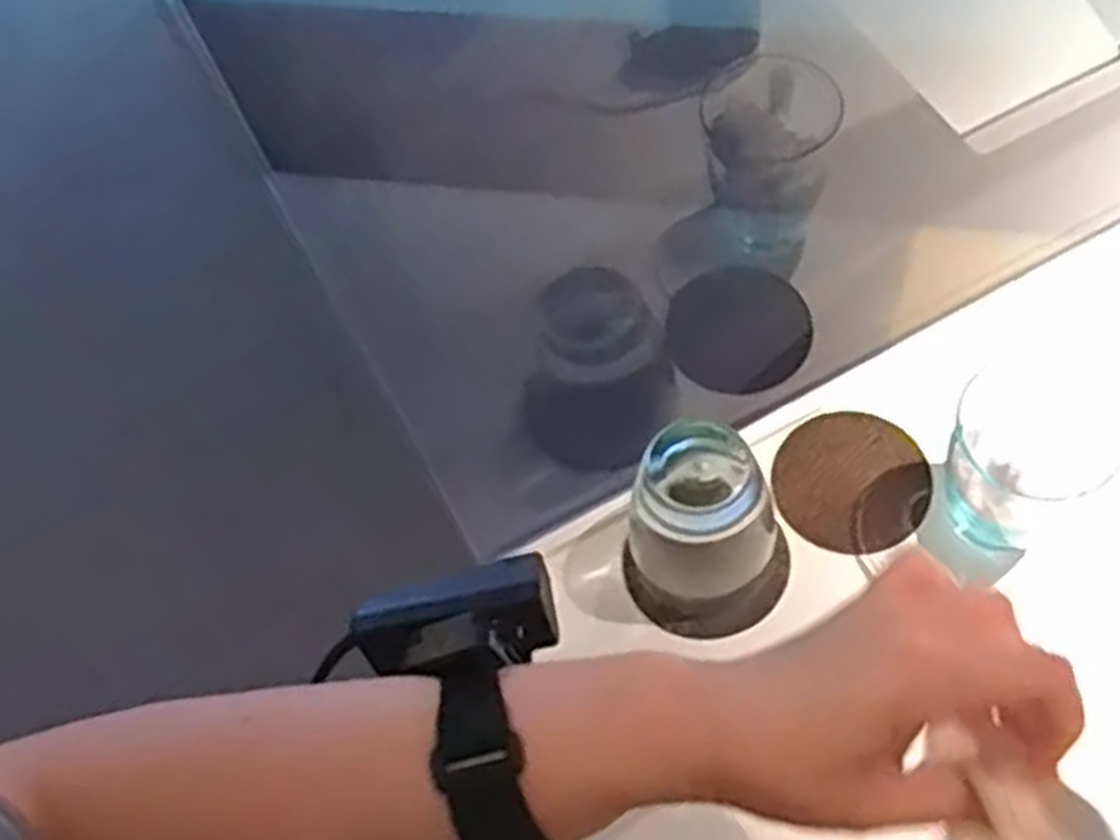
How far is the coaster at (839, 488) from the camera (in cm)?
63.4
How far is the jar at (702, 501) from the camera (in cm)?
57.3
